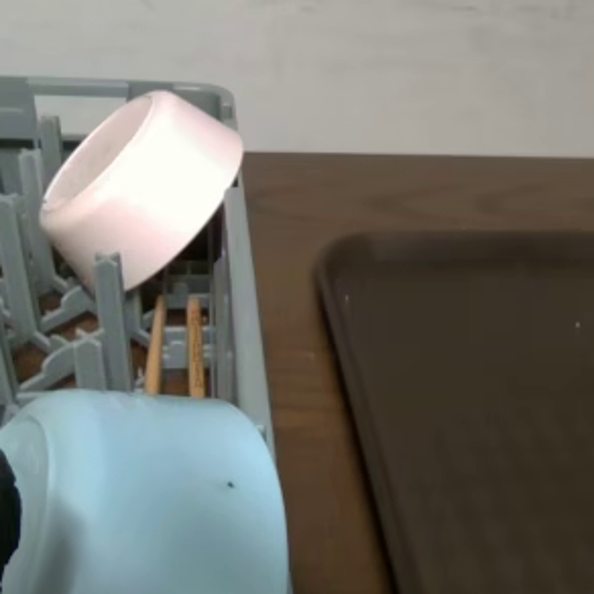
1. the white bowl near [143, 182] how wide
10.2 cm
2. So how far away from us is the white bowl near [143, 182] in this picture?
31.3 cm
